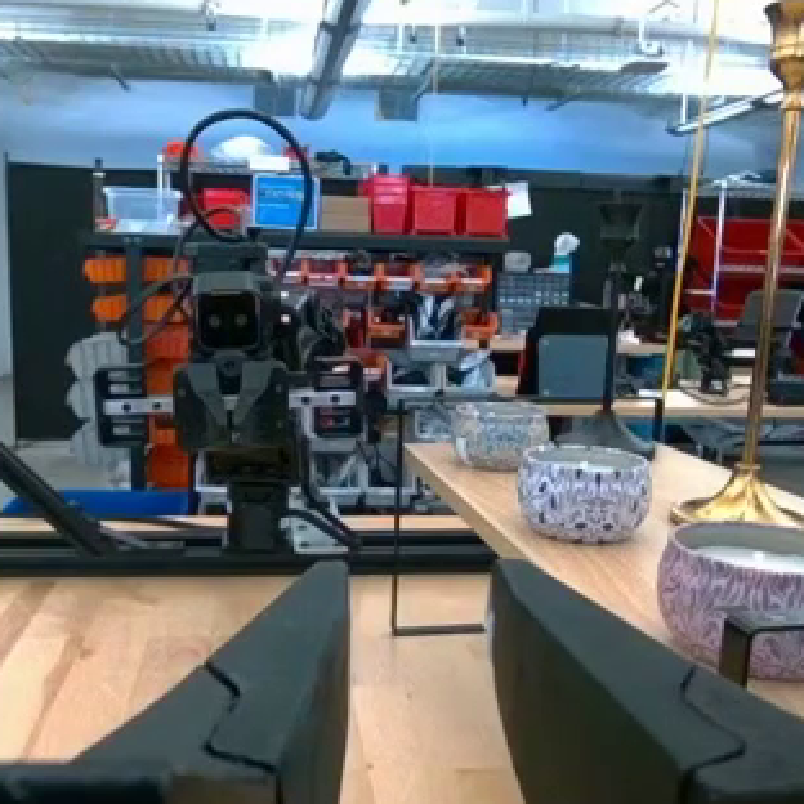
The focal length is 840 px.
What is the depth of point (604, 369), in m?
2.336
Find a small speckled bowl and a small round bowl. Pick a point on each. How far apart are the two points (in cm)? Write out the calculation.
Small speckled bowl: pixel (501, 429), depth ≈ 51.3 cm
Small round bowl: pixel (581, 483), depth ≈ 37.2 cm
Difference in the image plane ≈ 2.9 cm
Depth difference = 51.3 − 37.2 = 14.1 cm
Straight-line distance = √(difference in the image plane² + depth difference²) = √(2.9² + 14.1²) = 14.4 cm
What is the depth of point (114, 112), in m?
4.922
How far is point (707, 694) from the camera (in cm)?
6.9
